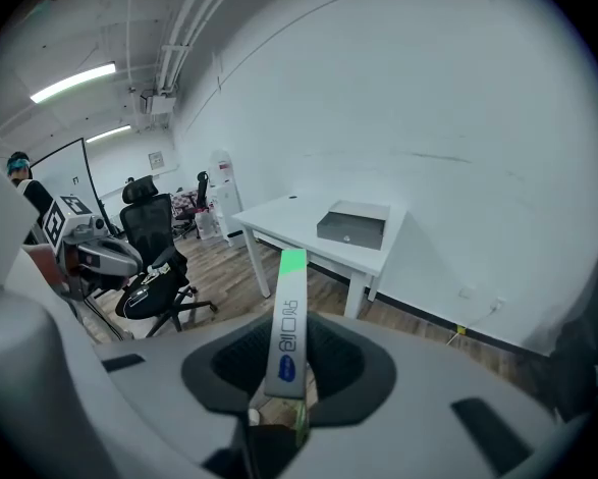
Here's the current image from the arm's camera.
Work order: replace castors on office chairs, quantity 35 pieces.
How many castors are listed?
35 pieces

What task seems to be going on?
Gripping a slim box

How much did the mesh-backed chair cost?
The photo can't tell us the chair's price.

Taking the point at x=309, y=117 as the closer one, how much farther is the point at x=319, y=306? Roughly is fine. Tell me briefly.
Estimated 10 inches.

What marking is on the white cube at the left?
Black square marker patterns

